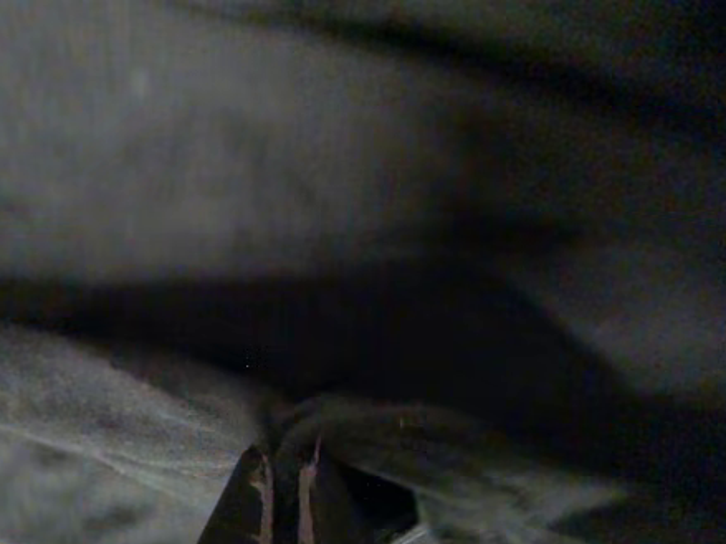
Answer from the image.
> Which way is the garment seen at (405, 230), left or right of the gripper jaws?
right
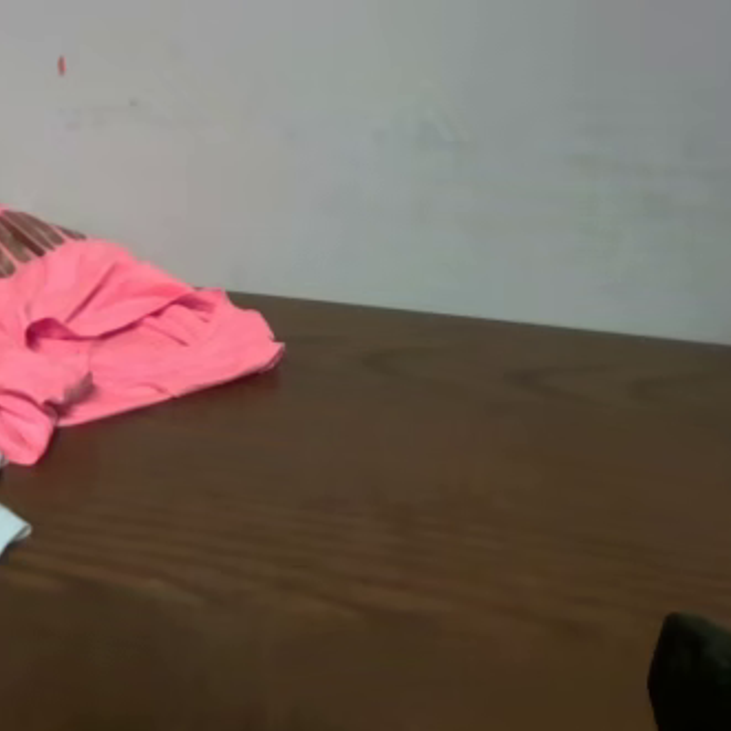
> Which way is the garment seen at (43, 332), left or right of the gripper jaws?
left
